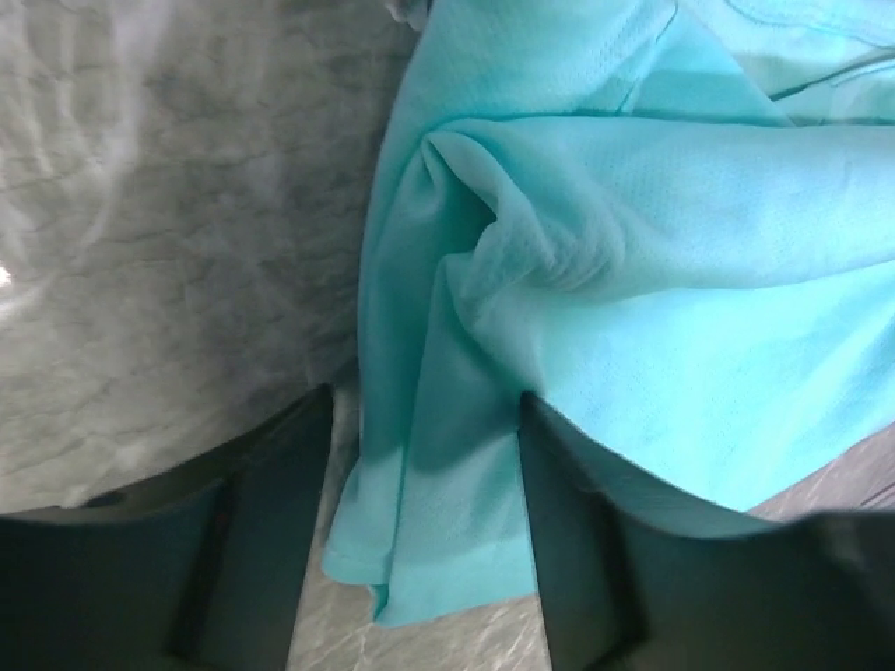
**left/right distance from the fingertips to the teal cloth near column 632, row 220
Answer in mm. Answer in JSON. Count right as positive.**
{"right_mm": 42}

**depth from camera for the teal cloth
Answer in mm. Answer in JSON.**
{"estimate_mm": 107}

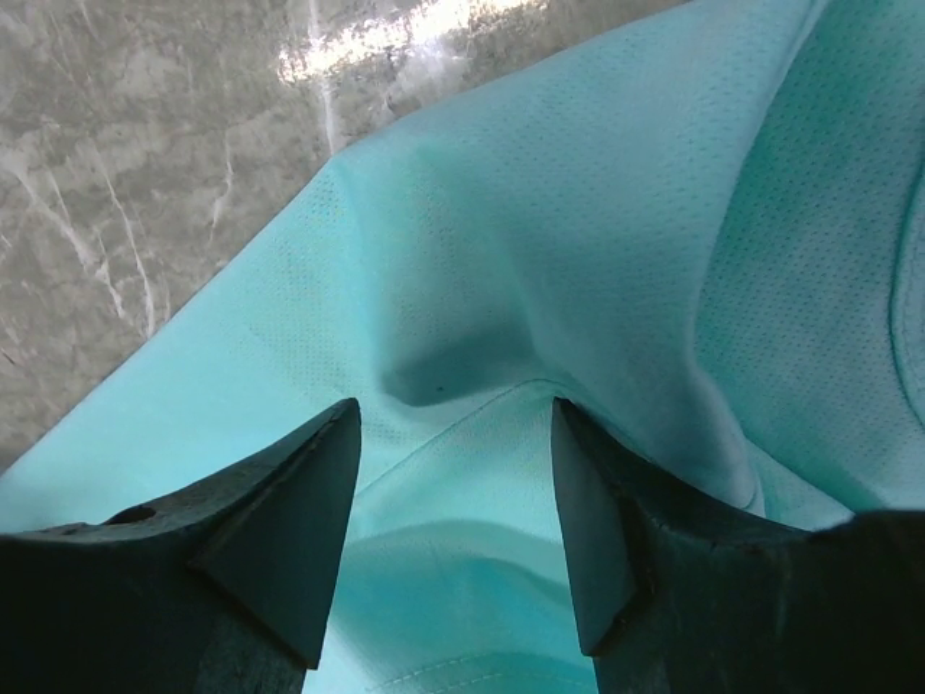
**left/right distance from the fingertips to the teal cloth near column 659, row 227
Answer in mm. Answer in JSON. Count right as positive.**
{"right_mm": 40}

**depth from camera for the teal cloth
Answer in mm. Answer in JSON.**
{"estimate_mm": 107}

